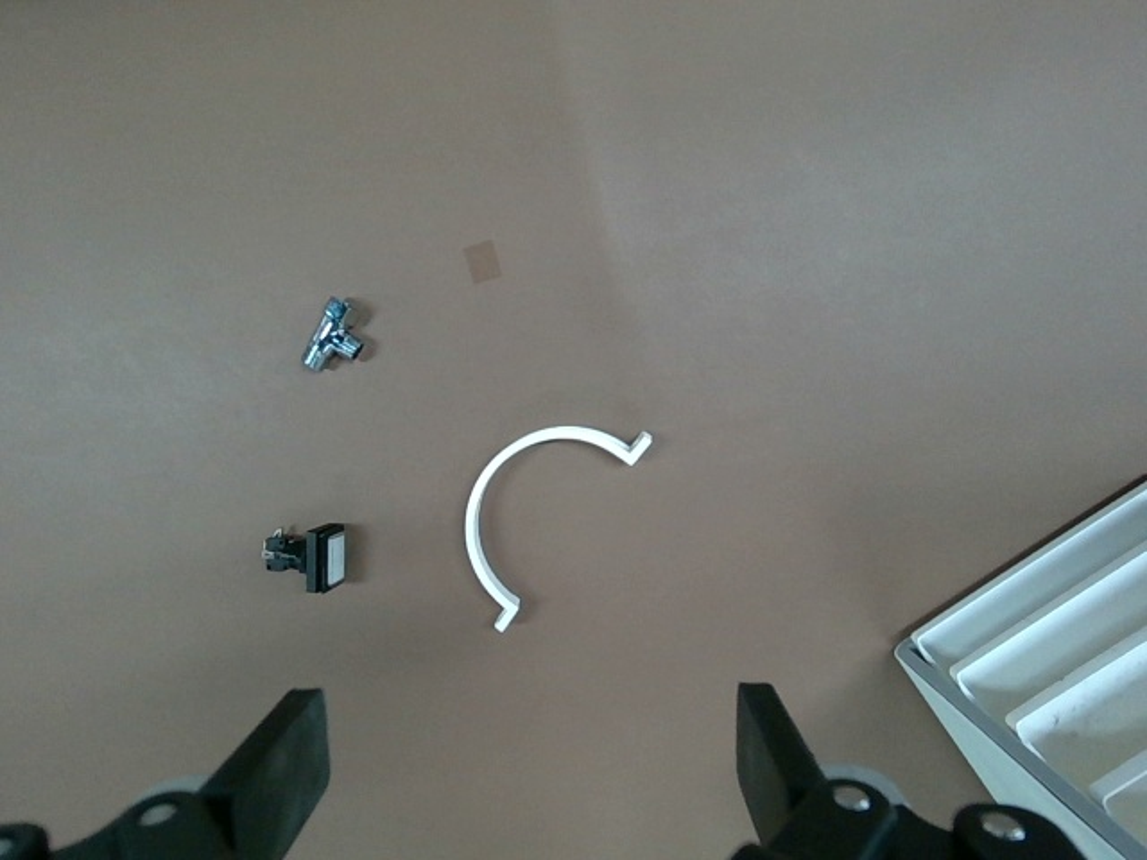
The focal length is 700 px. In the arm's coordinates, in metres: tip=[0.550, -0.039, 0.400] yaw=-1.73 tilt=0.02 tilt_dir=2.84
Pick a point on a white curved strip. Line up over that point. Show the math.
White curved strip: pixel (556, 434)
Going straight down, the gripper lands at: (568, 459)
Offset right in the image ≈ -0.009 m
Offset up in the image ≈ 0.022 m
Image right, in the arm's axes = (cos(yaw), sin(yaw)) = (cos(-1.73), sin(-1.73)) = (-0.159, -0.987)
Image up, in the arm's axes = (-sin(yaw), cos(yaw)) = (0.987, -0.159)
Move = offset right × image right + offset up × image up = -0.009 × (-0.159, -0.987) + 0.022 × (0.987, -0.159) = (0.023, 0.005) m
Target = tip + move = (0.550, -0.039) + (0.023, 0.005) = (0.573, -0.034) m
Length of the move = √(0.023² + 0.005²) = 0.024 m
Lined up to begin with (within 0.02 m)? 0.024 ≥ 0.02, so no
